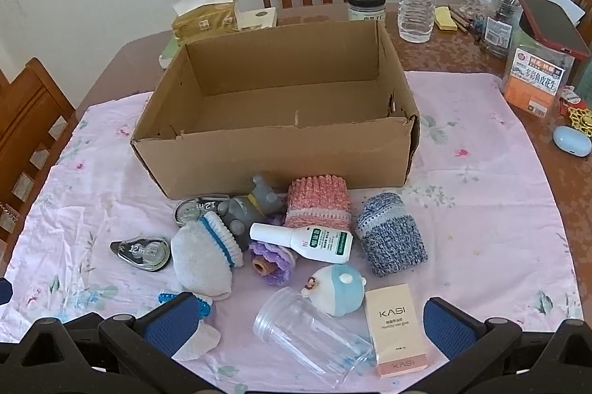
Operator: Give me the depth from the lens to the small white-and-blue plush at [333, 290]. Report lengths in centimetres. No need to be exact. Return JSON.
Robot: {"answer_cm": 28}
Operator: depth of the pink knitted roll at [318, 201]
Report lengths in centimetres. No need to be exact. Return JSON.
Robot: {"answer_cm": 34}
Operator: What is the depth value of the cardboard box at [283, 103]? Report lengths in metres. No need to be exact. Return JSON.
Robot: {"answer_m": 0.49}
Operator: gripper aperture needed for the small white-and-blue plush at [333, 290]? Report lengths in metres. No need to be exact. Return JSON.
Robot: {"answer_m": 0.05}
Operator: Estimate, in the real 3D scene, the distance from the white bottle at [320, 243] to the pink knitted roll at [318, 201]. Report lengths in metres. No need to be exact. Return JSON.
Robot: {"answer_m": 0.05}
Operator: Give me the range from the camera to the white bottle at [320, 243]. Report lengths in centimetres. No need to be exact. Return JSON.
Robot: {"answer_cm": 31}
